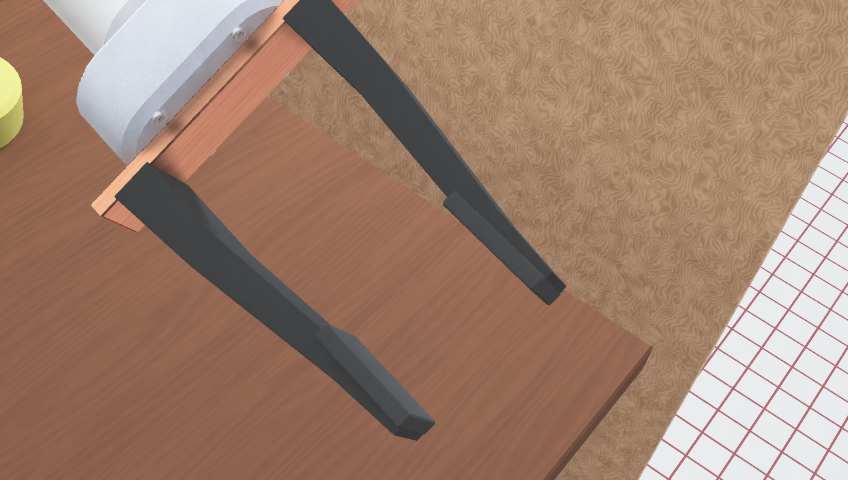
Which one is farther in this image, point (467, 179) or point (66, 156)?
point (66, 156)

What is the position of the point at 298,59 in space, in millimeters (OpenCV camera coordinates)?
(-39, -56, 383)

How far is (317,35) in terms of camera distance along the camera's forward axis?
1.173ft

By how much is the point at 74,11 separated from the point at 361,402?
0.509 feet

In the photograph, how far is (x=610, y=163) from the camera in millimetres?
1163

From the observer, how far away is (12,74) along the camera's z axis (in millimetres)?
866

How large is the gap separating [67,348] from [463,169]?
19.28 inches

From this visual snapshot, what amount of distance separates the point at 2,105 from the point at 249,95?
1.719ft

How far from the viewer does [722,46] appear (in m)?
1.025

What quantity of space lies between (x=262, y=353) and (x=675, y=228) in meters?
0.511

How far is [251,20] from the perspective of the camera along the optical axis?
14.27 inches

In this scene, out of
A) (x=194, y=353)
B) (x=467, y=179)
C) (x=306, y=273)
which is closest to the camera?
(x=467, y=179)

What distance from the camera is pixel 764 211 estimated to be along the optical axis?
1.088m

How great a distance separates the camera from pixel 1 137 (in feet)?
2.799

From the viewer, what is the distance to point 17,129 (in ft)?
2.852

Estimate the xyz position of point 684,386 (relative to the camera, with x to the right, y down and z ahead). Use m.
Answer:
(0.266, 0.150, 1.262)

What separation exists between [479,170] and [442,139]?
933mm

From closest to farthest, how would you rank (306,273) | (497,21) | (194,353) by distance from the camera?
(194,353) → (306,273) → (497,21)

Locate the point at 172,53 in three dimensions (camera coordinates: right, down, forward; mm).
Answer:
(-73, -54, 360)

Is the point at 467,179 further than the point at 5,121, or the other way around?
the point at 5,121

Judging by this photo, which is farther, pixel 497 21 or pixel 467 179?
pixel 497 21

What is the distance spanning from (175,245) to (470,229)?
0.289 feet

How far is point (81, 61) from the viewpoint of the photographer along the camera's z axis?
94.1cm
